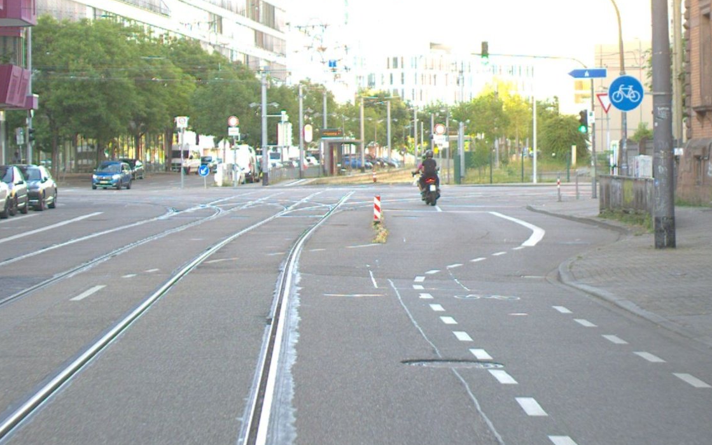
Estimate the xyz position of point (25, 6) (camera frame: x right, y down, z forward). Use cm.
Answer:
(-1088, -706, 7173)

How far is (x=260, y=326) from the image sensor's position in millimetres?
19726

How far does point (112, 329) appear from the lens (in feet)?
64.8

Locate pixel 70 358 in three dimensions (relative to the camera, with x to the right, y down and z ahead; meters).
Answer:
(-2.22, 1.04, 16.91)

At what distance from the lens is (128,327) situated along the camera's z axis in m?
19.8

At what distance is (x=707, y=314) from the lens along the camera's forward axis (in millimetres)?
22736

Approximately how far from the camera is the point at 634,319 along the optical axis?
22273 millimetres

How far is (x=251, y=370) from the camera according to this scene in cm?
1565

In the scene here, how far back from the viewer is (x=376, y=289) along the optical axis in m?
26.2

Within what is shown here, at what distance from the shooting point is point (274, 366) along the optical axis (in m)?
16.1

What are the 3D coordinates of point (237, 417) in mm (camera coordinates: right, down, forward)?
(-688, 1130, 12699)

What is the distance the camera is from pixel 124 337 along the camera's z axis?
18.9 metres
